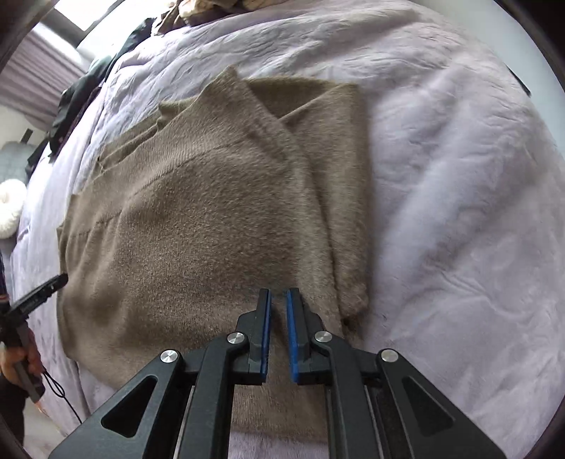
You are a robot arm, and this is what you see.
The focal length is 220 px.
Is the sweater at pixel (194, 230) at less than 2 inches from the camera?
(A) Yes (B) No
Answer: B
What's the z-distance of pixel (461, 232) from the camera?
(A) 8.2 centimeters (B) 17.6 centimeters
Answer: A
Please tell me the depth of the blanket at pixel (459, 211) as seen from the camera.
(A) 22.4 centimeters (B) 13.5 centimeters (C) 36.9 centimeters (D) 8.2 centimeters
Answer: D
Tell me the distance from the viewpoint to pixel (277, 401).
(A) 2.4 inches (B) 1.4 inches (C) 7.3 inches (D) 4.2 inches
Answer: D
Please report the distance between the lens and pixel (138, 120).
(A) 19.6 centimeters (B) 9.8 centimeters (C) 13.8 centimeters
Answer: A
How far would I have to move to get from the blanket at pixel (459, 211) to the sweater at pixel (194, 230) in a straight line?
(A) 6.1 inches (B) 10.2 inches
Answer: A
